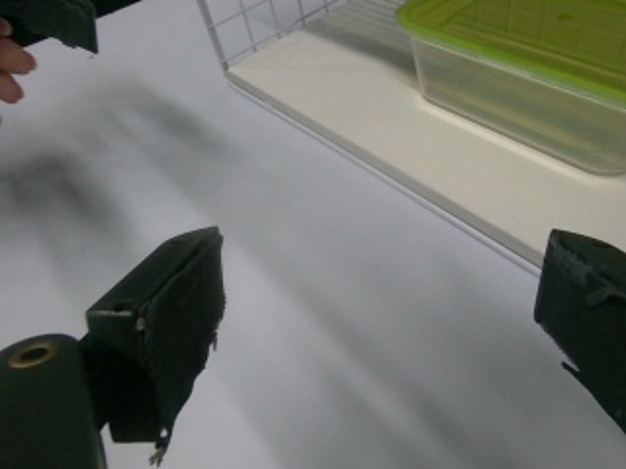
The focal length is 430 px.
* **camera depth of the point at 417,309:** 7 inches.
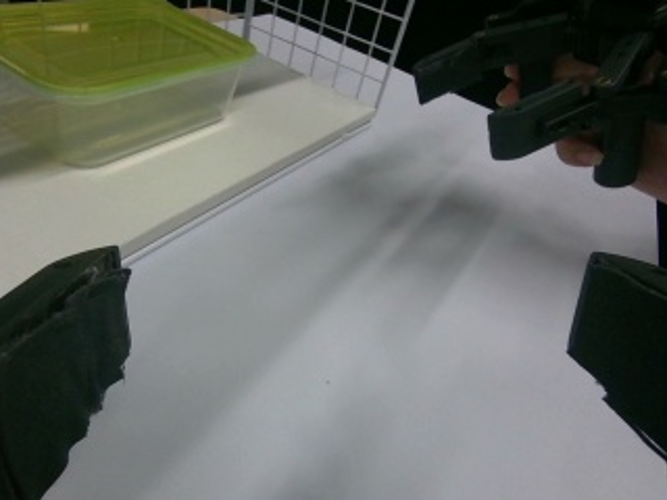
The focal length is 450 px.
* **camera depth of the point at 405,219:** 12 inches.
